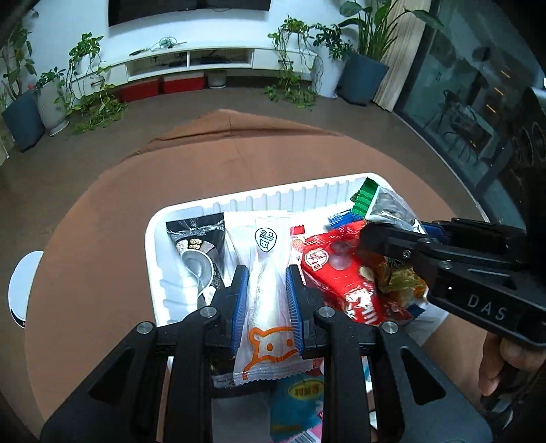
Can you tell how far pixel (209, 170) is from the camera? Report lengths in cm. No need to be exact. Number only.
26
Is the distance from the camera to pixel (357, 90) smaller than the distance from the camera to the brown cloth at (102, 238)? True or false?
false
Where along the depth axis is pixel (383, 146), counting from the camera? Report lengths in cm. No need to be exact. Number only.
145
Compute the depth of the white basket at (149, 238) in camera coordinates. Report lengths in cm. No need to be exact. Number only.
16
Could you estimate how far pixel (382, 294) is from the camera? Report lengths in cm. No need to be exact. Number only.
14
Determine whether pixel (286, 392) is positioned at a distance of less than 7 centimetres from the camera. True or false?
false
